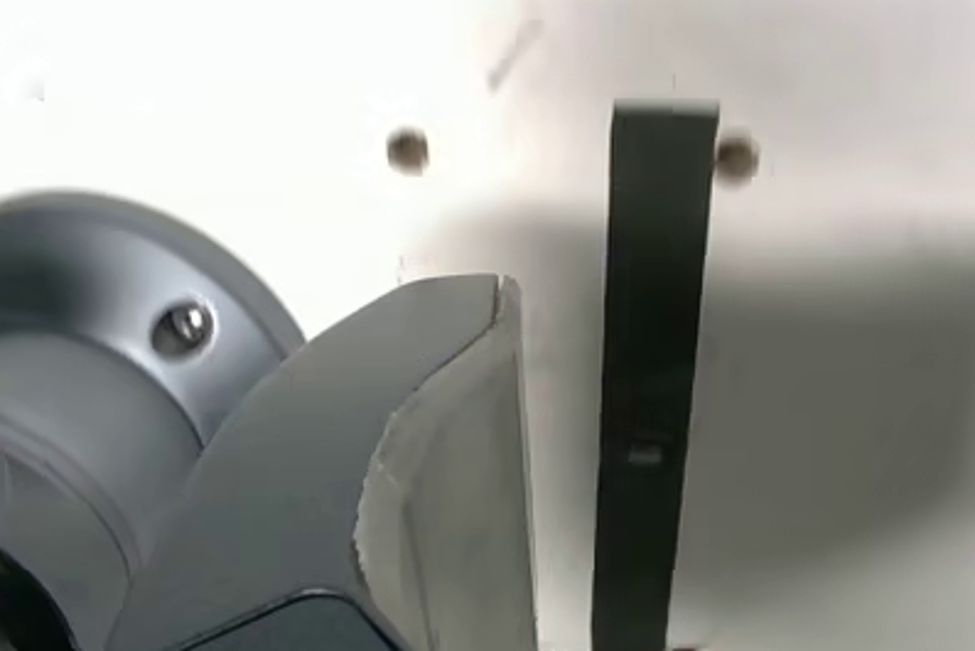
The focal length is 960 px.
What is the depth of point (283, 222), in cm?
20.4
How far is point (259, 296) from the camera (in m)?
0.209
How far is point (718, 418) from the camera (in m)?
0.215
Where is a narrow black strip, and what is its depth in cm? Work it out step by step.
Position in the image: (656, 374)
Edges: (603, 381), (694, 384)
Size in pixels = sqrt((694 - 603)^2 + (384 - 381)^2) = 91 px
Actual size ≈ 2.0 cm
Distance from the camera = focal length * actual size / size in pixels = 960 * 2.0 / 91 = 21.1 cm
